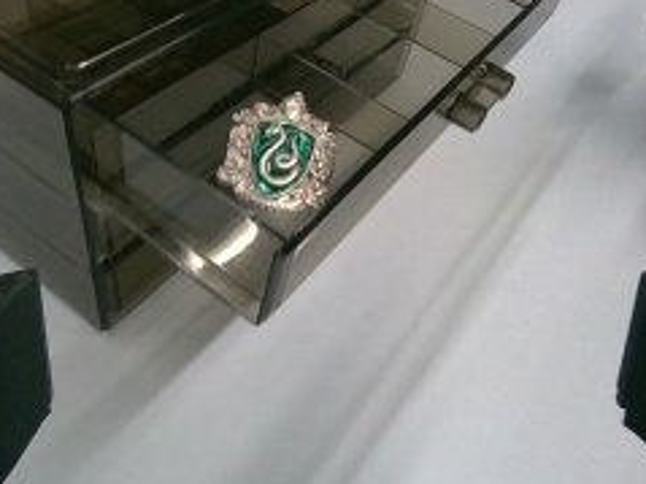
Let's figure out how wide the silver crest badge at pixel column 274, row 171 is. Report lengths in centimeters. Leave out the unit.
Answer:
3.1
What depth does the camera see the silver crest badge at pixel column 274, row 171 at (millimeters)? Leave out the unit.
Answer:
172
